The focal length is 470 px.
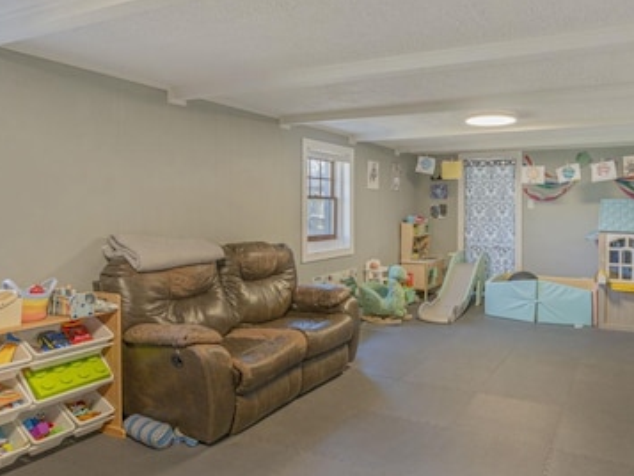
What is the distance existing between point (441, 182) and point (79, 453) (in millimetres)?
6047

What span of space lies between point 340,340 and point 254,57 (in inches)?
87.5

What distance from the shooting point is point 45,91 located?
11.3ft

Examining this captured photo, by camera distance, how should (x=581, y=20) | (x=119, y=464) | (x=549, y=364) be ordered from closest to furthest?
(x=581, y=20) < (x=119, y=464) < (x=549, y=364)

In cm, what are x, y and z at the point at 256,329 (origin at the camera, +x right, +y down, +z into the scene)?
(-43, 72, 385)

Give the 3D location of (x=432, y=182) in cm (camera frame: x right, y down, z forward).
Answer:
(198, -94, 762)

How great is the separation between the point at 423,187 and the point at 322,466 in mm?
5815

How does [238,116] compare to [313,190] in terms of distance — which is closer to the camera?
[238,116]

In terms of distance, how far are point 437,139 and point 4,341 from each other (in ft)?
15.9

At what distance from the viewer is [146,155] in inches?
158

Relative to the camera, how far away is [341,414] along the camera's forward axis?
128 inches

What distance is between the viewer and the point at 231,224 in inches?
186

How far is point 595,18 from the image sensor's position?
2.10 metres

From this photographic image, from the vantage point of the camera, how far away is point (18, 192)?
3.36m

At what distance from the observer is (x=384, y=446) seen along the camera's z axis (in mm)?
2750

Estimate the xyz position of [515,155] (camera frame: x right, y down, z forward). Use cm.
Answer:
(305, -127, 667)

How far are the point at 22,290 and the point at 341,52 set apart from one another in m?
2.45

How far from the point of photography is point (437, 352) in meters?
4.51

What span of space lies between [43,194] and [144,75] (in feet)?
3.55

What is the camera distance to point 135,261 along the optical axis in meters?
3.56

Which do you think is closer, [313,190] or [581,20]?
[581,20]

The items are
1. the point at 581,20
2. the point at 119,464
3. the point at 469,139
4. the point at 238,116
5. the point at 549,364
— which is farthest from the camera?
the point at 469,139

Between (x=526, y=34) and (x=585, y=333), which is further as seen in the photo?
(x=585, y=333)
